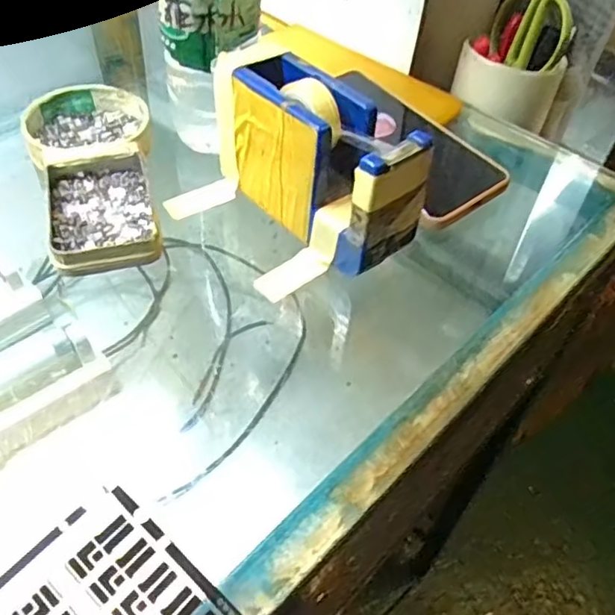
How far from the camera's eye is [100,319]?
0.531 meters

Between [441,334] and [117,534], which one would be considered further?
[441,334]

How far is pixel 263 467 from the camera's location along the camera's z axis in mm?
440

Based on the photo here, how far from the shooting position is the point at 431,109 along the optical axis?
482 millimetres

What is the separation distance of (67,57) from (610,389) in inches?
47.46

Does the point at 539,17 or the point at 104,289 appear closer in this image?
the point at 539,17

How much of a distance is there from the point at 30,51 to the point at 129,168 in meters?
0.442

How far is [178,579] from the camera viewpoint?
0.700 feet

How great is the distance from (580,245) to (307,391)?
0.232 m

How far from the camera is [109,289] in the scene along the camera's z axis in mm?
560

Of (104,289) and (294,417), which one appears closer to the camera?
(294,417)

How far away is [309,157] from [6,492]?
30.8 centimetres

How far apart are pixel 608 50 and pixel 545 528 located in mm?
871

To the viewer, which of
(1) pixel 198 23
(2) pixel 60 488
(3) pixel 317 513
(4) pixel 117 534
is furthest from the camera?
(2) pixel 60 488

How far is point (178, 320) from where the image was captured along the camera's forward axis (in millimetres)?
534

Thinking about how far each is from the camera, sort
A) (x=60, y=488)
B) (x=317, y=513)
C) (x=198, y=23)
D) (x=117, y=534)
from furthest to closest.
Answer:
(x=60, y=488) > (x=198, y=23) > (x=317, y=513) > (x=117, y=534)

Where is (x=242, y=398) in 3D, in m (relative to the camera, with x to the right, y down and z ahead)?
(-0.053, 0.074, 0.482)

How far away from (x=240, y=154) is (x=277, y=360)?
0.658 ft

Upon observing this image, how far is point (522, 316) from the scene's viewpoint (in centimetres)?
33.8

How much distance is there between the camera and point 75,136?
0.418 metres

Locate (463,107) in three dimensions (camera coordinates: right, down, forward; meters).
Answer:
(0.128, -0.163, 0.488)

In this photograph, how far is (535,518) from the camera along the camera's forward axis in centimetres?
104.8

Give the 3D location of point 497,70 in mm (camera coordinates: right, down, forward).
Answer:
(148, -185, 467)
